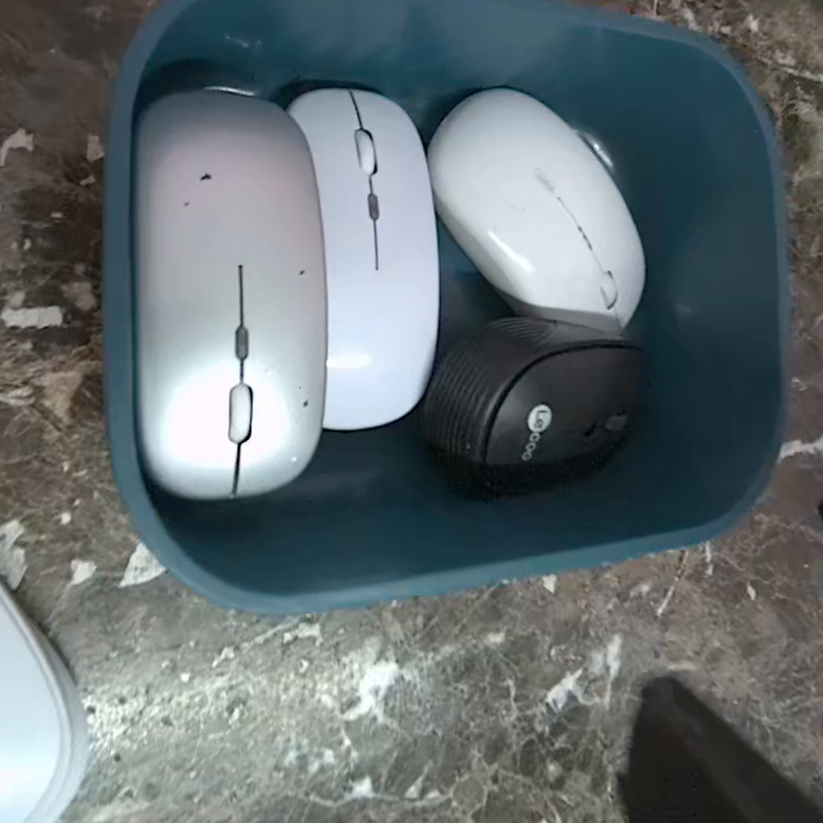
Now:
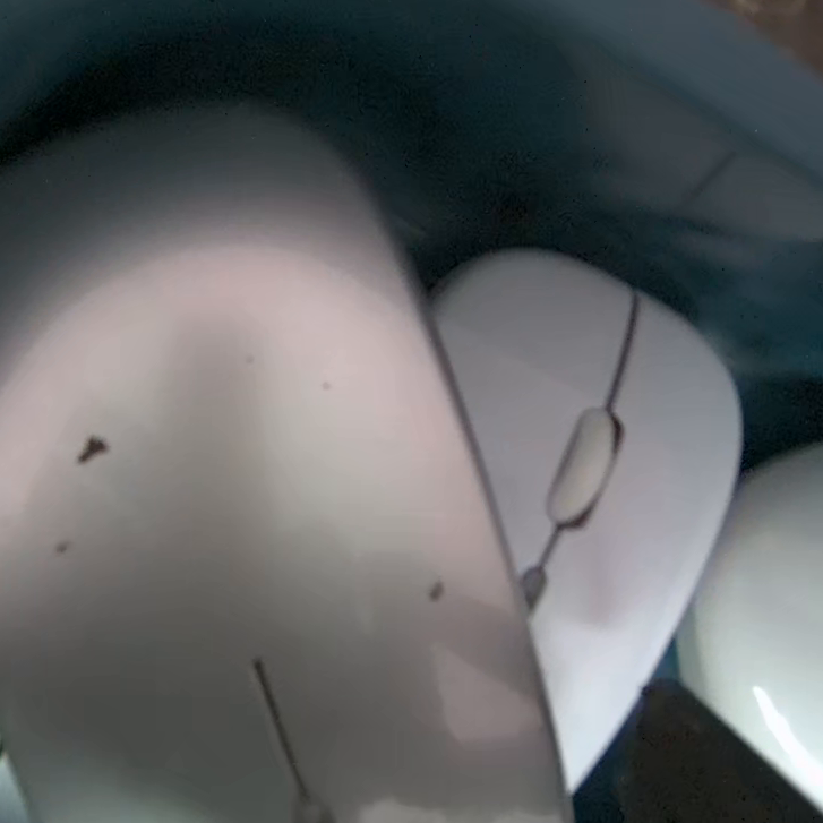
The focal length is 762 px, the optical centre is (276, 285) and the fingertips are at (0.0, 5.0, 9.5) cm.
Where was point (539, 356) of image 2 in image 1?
[329, 121]
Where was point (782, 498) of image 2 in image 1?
[443, 142]
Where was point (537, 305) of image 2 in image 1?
[317, 107]
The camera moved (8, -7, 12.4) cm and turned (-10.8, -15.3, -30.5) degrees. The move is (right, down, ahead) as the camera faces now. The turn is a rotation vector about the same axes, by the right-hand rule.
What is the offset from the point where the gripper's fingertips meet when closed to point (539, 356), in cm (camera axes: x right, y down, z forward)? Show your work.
Match in image 1: (329, 121)
Lens distortion: small, but non-square pixels can throw off triangulation
Estimated depth ≈ 10.0 cm
Right of the camera = (x - centre x) * depth / focal length = (539 - 276) * 10.0 / 762 = 3.5 cm
Down from the camera = (y - centre y) * depth / focal length = (356 - 285) * 10.0 / 762 = 0.9 cm
From the fingertips = (right, down, depth) - fingertips = (3.5, 0.9, 10.0) - (0.0, 5.0, 9.5) = (3.5, -4.1, 0.5) cm
Is that point where the fingertips would close? no
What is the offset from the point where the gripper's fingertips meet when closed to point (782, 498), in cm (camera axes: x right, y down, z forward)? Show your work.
Match in image 1: (443, 142)
Lens distortion: small, but non-square pixels can throw off triangulation
Estimated depth ≈ 11.4 cm
Right of the camera ≈ 7.6 cm
Down from the camera ≈ 3.0 cm
From the fingertips = (right, down, depth) - fingertips = (7.6, 3.0, 11.4) - (0.0, 5.0, 9.5) = (7.6, -2.0, 1.9) cm
Is that point where the fingertips would close? no
